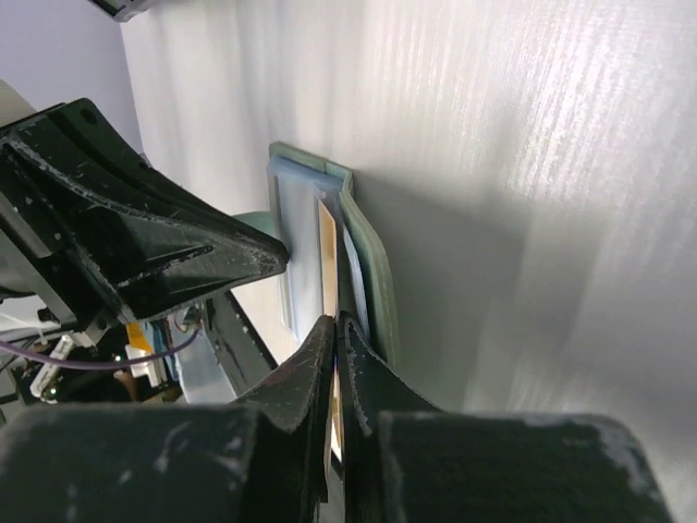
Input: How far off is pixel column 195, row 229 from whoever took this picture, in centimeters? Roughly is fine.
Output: Pixel column 195, row 229 sits about 19 cm away.
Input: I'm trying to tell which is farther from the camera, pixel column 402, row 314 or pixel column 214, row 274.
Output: Pixel column 214, row 274 is the farther one.
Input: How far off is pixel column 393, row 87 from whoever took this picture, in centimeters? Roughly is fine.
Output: About 14 cm.
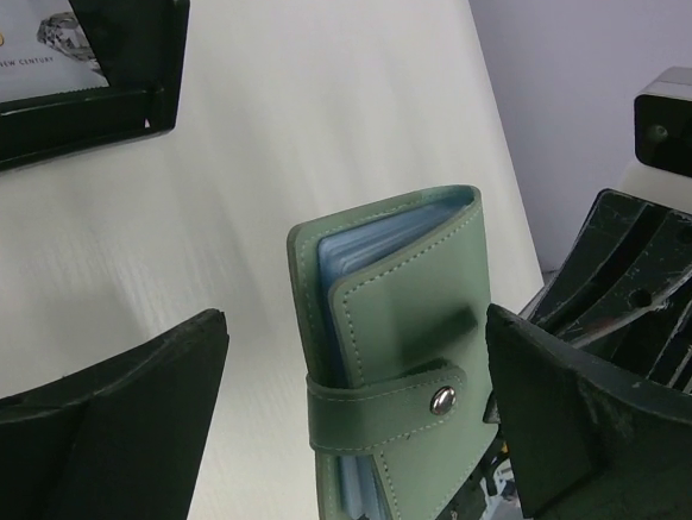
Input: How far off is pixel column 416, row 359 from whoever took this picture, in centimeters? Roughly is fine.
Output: Pixel column 416, row 359 sits about 14 cm away.
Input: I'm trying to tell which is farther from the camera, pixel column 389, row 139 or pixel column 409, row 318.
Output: Pixel column 389, row 139 is the farther one.
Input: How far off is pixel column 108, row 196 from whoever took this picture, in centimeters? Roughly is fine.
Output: About 23 cm.
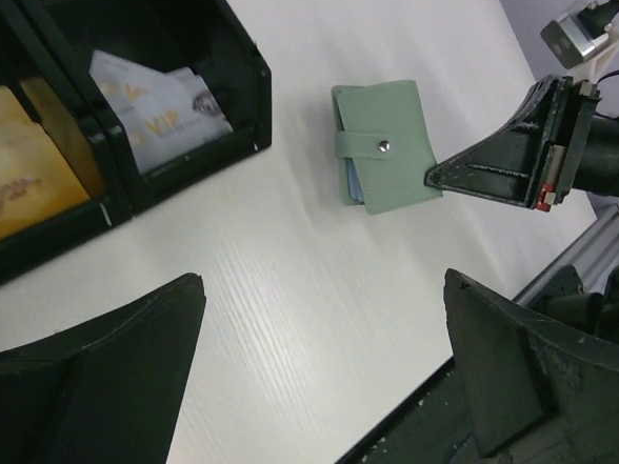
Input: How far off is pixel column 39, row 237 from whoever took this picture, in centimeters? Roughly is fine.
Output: Pixel column 39, row 237 sits about 23 cm away.
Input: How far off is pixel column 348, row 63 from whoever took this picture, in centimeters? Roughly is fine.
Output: About 43 cm.
